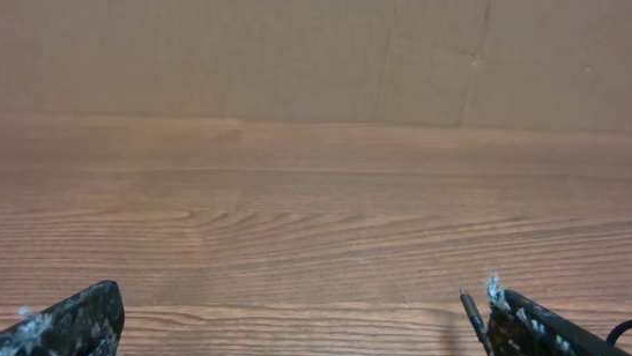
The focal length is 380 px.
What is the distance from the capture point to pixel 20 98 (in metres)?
0.574

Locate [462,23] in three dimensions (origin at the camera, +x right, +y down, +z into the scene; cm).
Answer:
(22.1, -23.3, 56.2)

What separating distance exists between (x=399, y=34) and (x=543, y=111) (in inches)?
11.62

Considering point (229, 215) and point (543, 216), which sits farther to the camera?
point (543, 216)

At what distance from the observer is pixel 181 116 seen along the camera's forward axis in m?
0.604

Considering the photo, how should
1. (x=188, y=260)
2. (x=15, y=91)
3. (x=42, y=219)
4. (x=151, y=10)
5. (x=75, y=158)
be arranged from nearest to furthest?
(x=188, y=260) → (x=42, y=219) → (x=75, y=158) → (x=151, y=10) → (x=15, y=91)

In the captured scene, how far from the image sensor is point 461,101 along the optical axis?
62.4 centimetres

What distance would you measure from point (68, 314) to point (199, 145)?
468 mm

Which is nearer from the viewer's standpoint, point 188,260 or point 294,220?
point 188,260

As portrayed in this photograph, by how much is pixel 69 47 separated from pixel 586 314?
69.9 cm

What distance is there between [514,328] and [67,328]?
0.095m

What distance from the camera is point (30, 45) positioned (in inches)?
21.09

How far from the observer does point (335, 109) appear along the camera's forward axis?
2.021 feet

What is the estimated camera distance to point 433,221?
0.407 m

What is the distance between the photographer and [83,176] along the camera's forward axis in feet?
1.435

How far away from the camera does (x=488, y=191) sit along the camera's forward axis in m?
0.469

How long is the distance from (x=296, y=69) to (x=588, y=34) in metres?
0.461

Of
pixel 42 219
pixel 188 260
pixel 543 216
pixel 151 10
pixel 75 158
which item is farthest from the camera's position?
pixel 151 10

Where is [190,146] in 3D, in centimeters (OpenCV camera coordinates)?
(-17.6, -4.4, 52.0)

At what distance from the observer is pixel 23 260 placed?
31.9 cm

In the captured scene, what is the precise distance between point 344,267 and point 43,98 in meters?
0.550

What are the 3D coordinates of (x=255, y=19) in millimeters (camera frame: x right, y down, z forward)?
(-88, -231, 539)

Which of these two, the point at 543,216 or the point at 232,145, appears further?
the point at 232,145
